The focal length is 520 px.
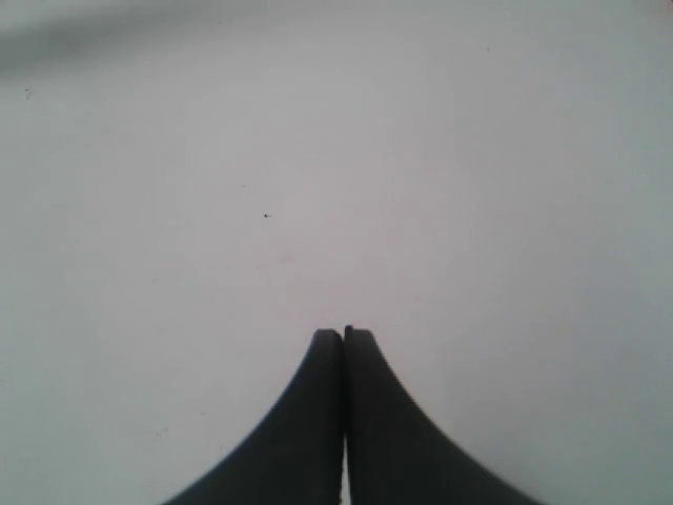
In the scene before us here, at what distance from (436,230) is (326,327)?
73 millimetres

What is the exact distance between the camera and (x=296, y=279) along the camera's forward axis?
0.815ft

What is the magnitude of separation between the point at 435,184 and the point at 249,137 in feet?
0.414

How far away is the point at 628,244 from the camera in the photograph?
0.230 m

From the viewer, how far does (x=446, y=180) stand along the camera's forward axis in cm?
27.6

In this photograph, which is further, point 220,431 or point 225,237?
point 225,237

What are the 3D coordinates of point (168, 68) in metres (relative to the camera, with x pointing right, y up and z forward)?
(-0.128, 0.124, 0.403)

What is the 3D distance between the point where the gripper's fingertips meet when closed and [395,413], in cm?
4.0

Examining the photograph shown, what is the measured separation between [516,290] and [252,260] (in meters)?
0.126

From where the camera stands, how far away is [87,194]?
31.5cm

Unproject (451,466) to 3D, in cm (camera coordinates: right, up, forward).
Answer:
(1.5, -3.0, 6.7)

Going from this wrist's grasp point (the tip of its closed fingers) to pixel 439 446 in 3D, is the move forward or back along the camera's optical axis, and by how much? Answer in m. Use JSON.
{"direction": "back", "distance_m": 0.047}

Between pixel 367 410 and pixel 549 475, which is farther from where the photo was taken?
pixel 549 475

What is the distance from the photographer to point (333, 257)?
25.4 centimetres

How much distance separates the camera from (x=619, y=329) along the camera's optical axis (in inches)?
8.06

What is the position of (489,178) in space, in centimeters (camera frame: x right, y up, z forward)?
(8.1, 2.7, 27.1)

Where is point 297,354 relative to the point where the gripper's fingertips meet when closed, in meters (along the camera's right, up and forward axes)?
(-0.018, -0.021, 0.102)

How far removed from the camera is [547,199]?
0.834 feet

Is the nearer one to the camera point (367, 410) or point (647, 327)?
point (367, 410)

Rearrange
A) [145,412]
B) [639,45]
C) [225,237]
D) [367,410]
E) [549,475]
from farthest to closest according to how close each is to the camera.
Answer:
[639,45]
[225,237]
[145,412]
[549,475]
[367,410]

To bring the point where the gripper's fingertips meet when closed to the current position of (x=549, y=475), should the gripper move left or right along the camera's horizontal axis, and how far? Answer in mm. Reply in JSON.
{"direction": "right", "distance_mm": 70}

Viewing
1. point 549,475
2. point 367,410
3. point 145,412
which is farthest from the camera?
point 145,412

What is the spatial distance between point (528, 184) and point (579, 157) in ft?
0.109

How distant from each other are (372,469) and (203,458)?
0.153 metres

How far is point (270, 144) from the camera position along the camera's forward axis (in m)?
0.322

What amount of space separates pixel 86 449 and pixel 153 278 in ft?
0.274

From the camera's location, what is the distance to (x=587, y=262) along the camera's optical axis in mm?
228
